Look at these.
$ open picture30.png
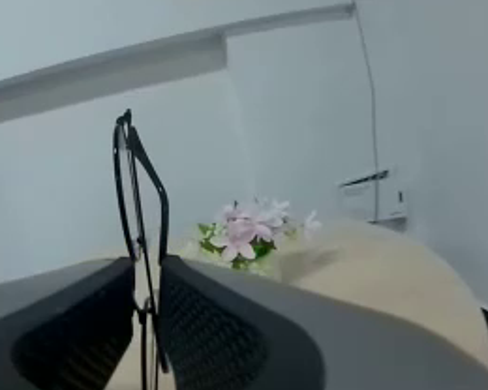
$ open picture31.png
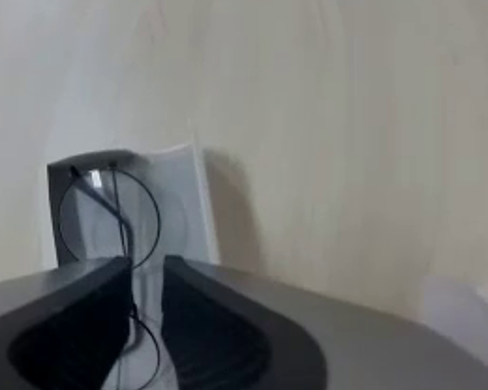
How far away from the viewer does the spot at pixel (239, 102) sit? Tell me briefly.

About 0.17 m.

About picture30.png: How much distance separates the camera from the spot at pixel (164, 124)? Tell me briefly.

1.23 m, roughly.

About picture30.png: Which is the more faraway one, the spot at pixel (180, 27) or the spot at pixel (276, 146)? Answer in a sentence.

My answer is the spot at pixel (276, 146).

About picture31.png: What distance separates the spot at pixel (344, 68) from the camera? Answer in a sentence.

It's roughly 0.18 m from the lens.

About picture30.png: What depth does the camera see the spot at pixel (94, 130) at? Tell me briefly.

Somewhere near 1.15 m.

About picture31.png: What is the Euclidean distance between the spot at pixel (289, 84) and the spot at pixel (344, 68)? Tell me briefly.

About 0.04 m apart.

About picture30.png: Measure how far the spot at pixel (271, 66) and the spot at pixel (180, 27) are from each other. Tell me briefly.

Best guess: 0.44 m.

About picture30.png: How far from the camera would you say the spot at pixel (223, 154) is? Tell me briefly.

1.33 m.

